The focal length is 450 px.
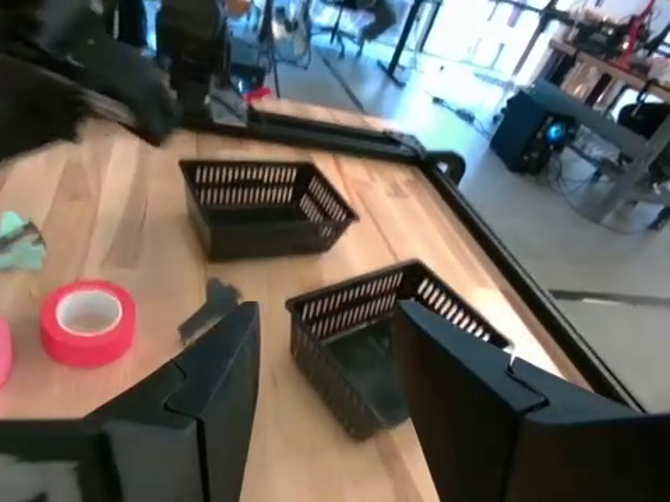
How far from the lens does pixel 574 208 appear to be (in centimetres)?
335.3

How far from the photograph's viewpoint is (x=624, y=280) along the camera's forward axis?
269.3cm

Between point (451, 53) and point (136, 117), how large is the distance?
463.2 centimetres

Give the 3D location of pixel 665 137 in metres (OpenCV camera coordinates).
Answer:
(2.009, -0.696, 2.958)

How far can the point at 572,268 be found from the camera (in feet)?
8.588

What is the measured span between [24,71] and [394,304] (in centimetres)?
33.5

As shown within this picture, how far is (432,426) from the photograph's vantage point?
0.315 ft

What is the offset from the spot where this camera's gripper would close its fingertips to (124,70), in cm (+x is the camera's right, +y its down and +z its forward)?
(-10.2, -10.6, 10.1)

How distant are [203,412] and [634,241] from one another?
3.723m

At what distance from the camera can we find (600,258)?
2.822m

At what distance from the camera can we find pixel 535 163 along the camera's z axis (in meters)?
3.536

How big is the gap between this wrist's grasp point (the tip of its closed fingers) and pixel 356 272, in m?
0.361

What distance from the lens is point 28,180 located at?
0.415 metres

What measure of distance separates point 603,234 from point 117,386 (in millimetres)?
3410

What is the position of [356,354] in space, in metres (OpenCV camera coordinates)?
(0.017, 0.085, 0.378)

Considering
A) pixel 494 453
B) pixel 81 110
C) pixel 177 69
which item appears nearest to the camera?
pixel 494 453

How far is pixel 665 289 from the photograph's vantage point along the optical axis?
276.6 centimetres

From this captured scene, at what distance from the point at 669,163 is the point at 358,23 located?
8.789 feet

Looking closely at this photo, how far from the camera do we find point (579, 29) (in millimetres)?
3597

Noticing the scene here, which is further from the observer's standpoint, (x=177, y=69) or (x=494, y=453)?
(x=177, y=69)

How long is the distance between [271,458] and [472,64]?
15.280 feet

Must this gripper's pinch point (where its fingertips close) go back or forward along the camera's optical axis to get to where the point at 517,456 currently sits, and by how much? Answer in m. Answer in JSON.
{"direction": "back", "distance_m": 0.042}

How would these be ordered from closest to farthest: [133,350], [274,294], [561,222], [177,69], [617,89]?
[133,350], [274,294], [177,69], [561,222], [617,89]

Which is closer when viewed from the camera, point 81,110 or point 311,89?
point 81,110

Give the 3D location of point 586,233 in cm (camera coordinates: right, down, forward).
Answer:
(160.5, -11.2, 306.4)

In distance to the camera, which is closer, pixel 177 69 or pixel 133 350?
pixel 133 350

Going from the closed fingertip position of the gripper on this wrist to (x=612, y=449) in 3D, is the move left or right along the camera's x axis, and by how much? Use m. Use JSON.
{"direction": "right", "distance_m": 0.029}
